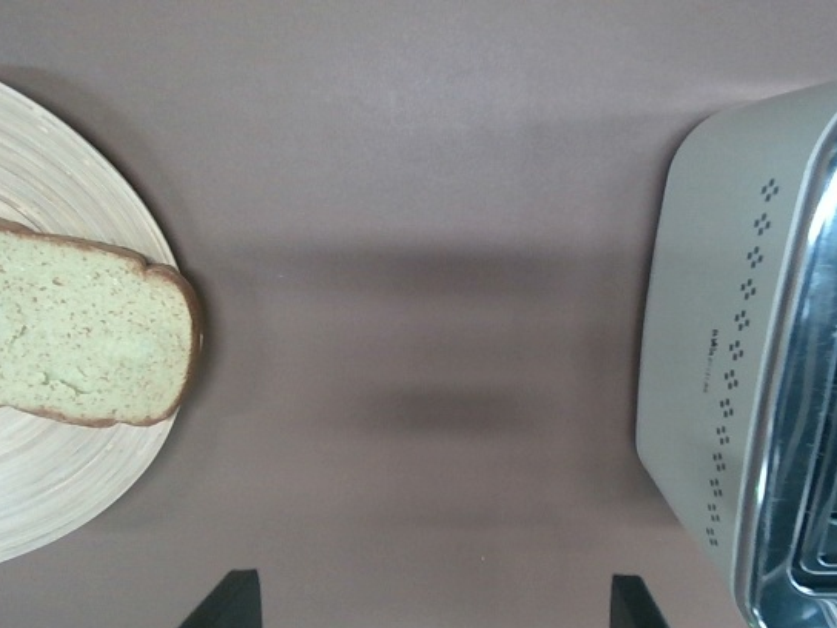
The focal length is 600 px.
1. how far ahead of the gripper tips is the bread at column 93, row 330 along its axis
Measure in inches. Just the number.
7.9
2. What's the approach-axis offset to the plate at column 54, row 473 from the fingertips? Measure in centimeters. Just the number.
22.7
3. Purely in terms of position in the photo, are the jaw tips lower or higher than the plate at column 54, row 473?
lower
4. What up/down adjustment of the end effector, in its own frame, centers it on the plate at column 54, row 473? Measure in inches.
down 1.3
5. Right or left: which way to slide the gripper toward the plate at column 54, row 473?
left
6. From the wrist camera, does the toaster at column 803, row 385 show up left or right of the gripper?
right
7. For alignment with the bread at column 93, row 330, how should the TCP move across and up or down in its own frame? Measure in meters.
left 0.219; up 0.062
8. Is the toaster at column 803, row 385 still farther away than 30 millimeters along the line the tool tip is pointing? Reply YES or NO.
YES
